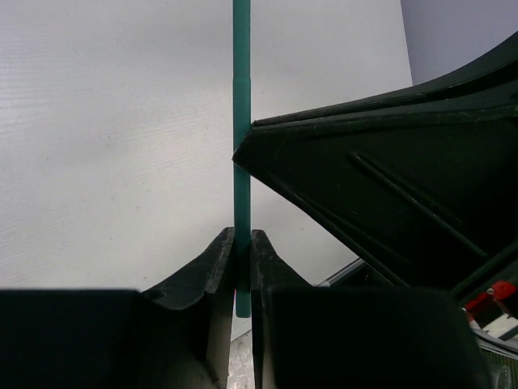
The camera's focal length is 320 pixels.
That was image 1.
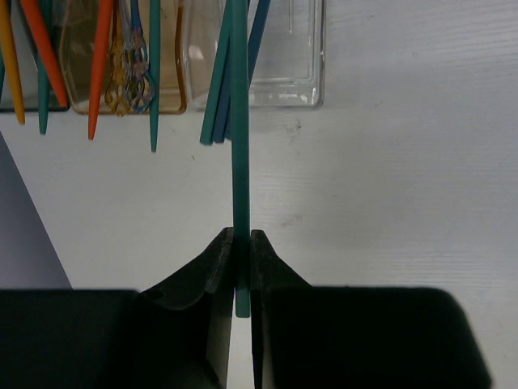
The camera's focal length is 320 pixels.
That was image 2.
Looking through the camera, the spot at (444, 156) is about 0.237 meters away.
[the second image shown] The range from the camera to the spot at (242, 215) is 0.120 meters.
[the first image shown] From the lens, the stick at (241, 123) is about 0.112 meters away.
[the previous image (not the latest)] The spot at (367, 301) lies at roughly 0.033 meters from the camera.
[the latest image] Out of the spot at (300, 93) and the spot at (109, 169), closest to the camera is the spot at (300, 93).
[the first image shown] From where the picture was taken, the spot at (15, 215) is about 0.261 meters away.
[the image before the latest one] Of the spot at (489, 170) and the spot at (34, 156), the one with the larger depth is the spot at (34, 156).
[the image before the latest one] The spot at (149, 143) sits 0.327 meters from the camera.
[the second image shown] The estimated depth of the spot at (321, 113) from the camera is 0.241 meters.
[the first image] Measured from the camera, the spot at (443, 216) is 0.095 meters away.
